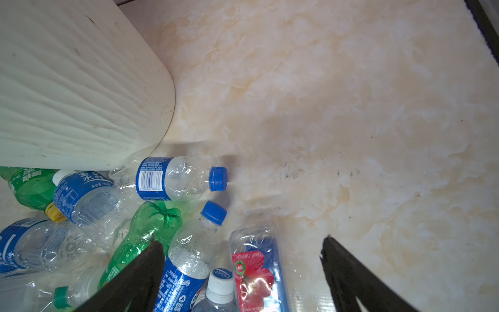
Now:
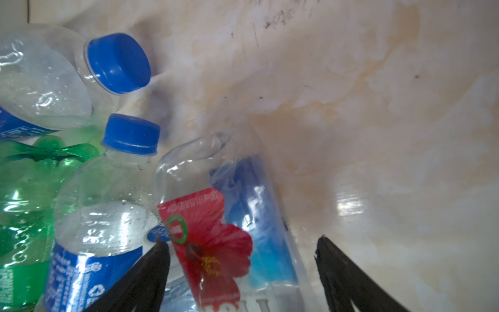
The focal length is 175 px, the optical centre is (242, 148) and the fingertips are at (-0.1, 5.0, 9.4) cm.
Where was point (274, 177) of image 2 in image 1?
[282, 252]
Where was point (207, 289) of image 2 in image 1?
[248, 302]
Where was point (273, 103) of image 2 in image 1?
[285, 212]
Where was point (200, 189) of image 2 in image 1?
[253, 250]
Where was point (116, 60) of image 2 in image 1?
[220, 178]
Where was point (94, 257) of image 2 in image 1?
[189, 277]
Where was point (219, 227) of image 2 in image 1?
[261, 269]
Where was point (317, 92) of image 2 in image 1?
[306, 212]
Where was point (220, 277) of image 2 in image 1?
[256, 296]
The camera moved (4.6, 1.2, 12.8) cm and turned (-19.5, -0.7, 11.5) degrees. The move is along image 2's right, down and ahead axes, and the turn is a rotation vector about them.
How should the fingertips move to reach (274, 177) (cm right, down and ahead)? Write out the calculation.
In image 1: (282, 252)
Lens distortion: small, but non-square pixels can throw off triangulation
Depth ≈ 11.9 cm
Right of the camera ≈ 2.2 cm
Down from the camera ≈ 1.8 cm
Offset = (right, down, depth) − fingertips = (2.2, 1.8, 11.9) − (-0.1, 5.0, 9.4) = (2.3, -3.2, 2.5) cm
Between the fingers? no
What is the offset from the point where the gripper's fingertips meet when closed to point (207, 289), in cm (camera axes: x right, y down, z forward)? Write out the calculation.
In image 1: (248, 302)
Lens distortion: small, but non-square pixels can throw off triangulation
Depth ≈ 7.8 cm
Right of the camera ≈ -1.5 cm
Down from the camera ≈ 5.9 cm
Offset = (right, down, depth) − fingertips = (-1.5, 5.9, 7.8) − (-0.1, 5.0, 9.4) = (-1.4, 0.9, -1.6) cm
Between the fingers? yes
